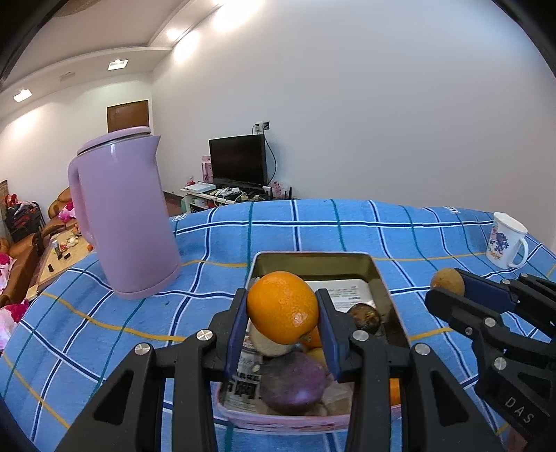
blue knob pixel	can't see any blue knob
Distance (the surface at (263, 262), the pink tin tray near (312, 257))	2.5 inches
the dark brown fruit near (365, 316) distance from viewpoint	7.7 inches
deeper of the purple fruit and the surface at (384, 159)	the surface at (384, 159)
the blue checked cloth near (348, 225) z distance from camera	14.6 inches
